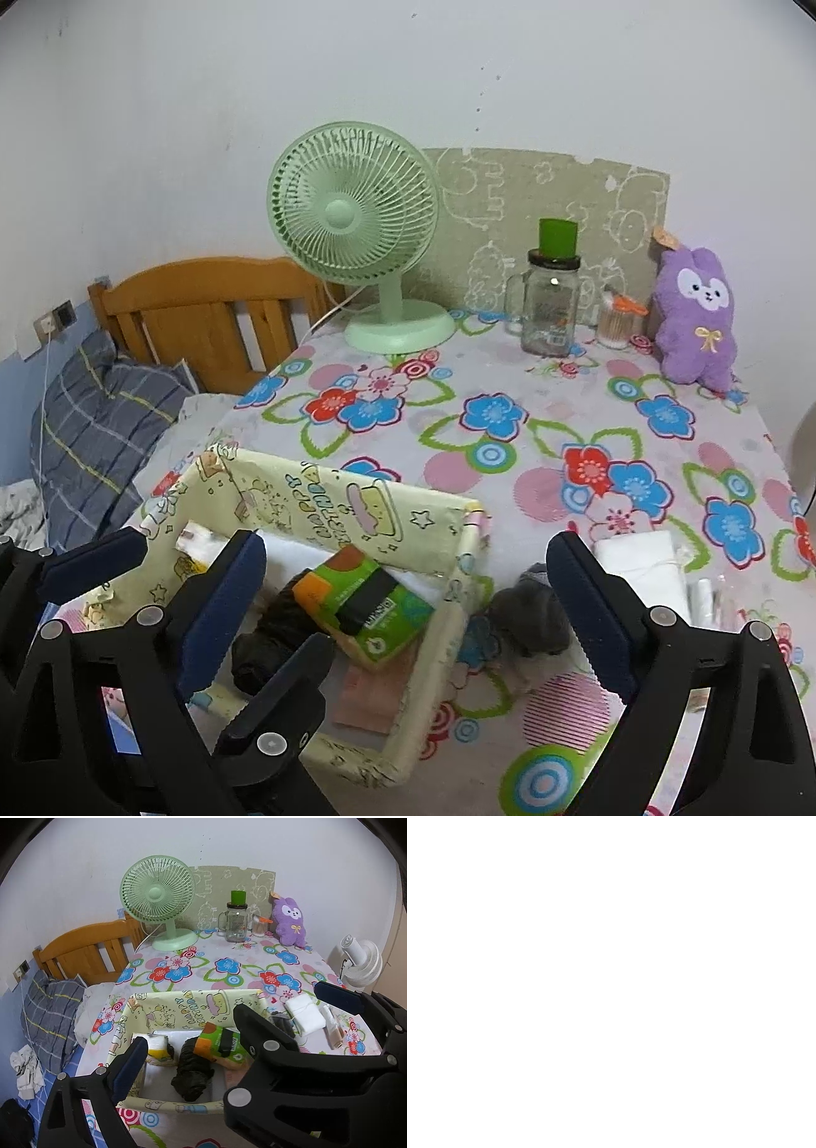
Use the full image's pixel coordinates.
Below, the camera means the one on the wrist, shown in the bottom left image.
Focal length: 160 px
Tell me which of the white-and-yellow tissue pack at (159, 1046) and the green-orange tissue pack at (218, 1041) is more distant from the lens.
The green-orange tissue pack.
What's the depth of the surface at (147, 883) in this frame?
Approx. 30.8cm.
Which one is closer to the lens, the surface at (294, 937) or the surface at (192, 1064), in this image?
The surface at (192, 1064).
The surface at (280, 1052) nearer to the lens than the surface at (296, 995)? Write 1 for yes and 0 for no.
1
How far off is the surface at (201, 973) from whoever took this picture?
Approx. 40.7cm.
What is the distance between the camera and the surface at (220, 903)?
Approx. 55.7cm.
How distant is the white-and-yellow tissue pack at (159, 1046) from the green-orange tissue pack at (218, 1041)?
Approx. 8.1cm.
